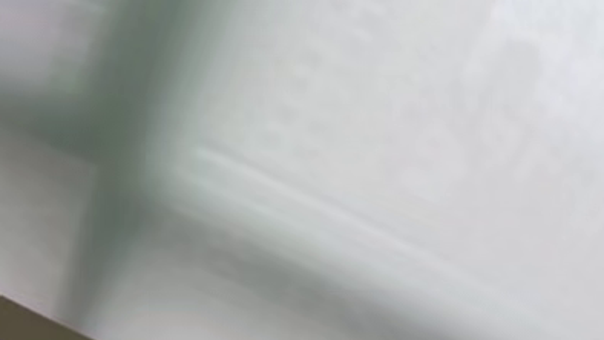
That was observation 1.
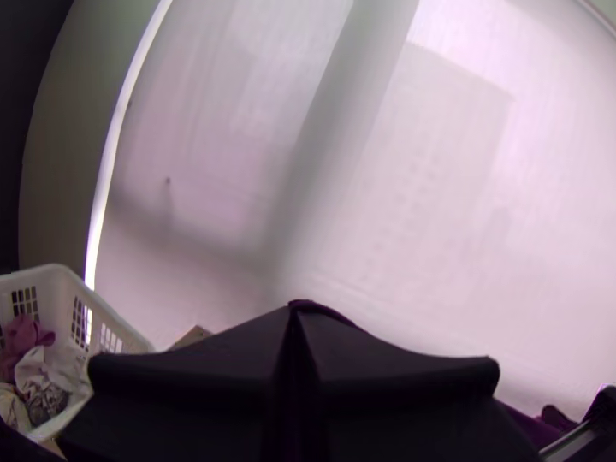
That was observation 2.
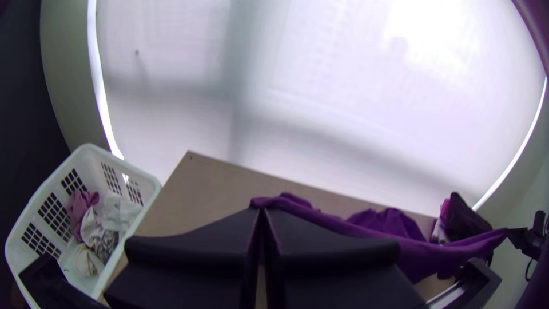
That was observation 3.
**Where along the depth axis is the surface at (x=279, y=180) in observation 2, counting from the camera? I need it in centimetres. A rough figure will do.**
59 cm.

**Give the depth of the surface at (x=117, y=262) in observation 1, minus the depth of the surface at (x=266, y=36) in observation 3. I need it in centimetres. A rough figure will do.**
16 cm.

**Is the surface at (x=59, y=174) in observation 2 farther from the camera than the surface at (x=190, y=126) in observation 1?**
Yes.

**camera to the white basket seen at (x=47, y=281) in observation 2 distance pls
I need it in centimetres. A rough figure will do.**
51 cm.

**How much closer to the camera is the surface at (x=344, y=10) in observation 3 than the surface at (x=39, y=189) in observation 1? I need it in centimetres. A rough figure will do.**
19 cm.

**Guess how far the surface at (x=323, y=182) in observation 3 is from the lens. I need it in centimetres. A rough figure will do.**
64 cm.

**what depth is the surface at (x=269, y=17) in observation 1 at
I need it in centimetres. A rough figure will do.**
45 cm.

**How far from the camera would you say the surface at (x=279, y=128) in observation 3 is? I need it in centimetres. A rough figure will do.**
53 cm.

